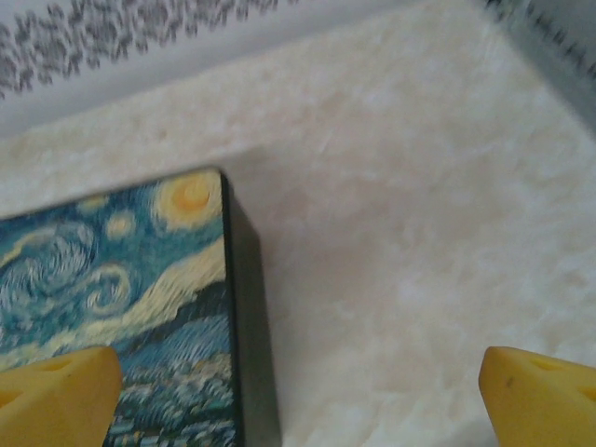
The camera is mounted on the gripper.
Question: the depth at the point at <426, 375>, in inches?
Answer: Roughly 9.4 inches.

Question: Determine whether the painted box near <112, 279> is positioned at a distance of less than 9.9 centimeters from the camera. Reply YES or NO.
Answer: NO.

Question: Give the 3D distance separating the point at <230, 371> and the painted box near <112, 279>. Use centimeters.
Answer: Roughly 9.4 centimeters.

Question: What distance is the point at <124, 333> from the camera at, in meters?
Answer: Roughly 0.197 meters.

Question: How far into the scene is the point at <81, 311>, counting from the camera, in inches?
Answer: Roughly 8.2 inches.

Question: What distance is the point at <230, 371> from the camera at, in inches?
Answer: Roughly 7.0 inches.

